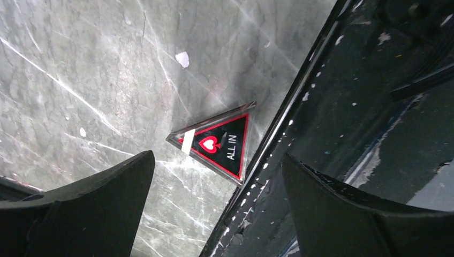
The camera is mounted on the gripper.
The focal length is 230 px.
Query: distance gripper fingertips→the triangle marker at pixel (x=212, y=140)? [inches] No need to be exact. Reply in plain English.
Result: The Euclidean distance from the gripper fingertips to the triangle marker at pixel (x=212, y=140) is 1in.
